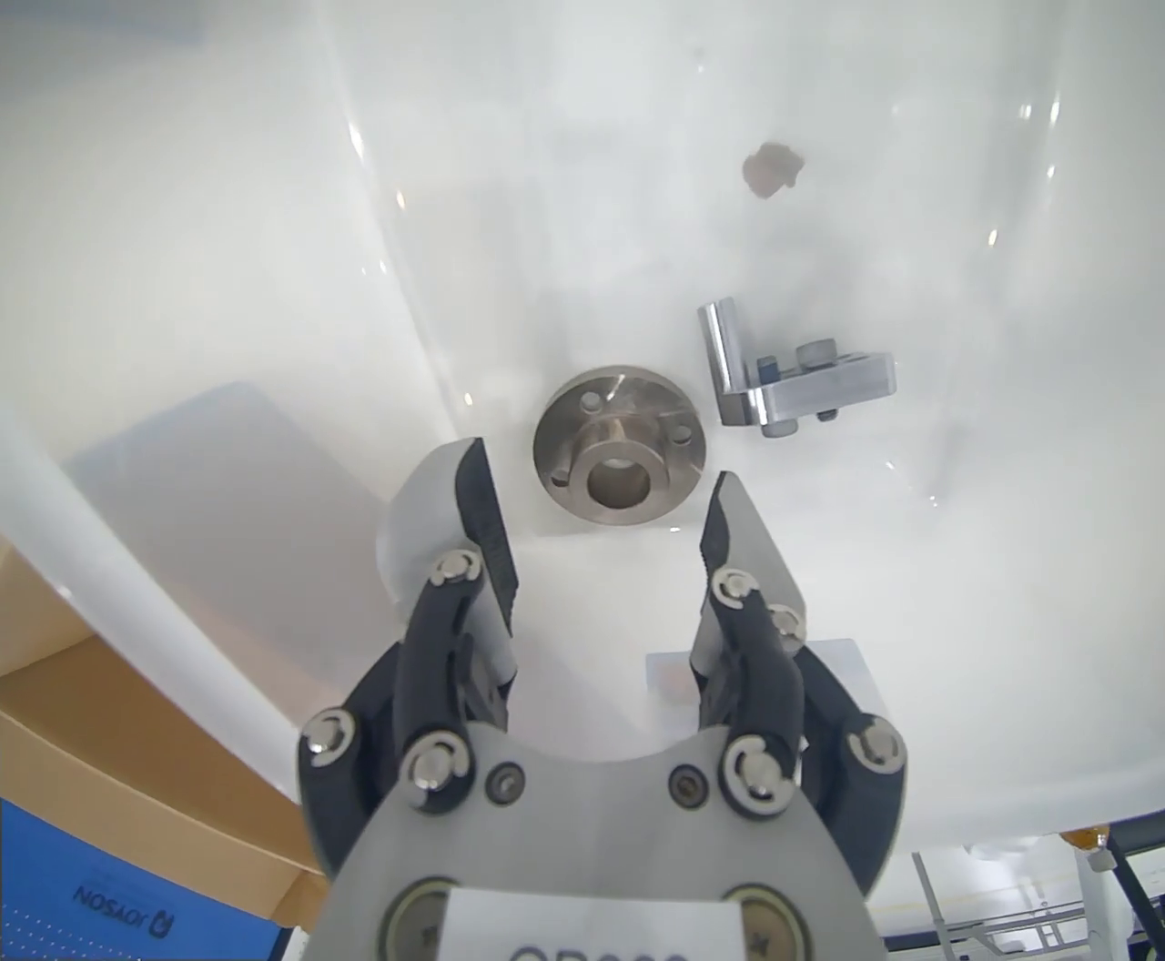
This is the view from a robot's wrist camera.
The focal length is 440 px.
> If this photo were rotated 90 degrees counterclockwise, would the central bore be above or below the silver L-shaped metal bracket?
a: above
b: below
b
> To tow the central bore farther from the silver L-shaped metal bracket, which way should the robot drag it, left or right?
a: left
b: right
a
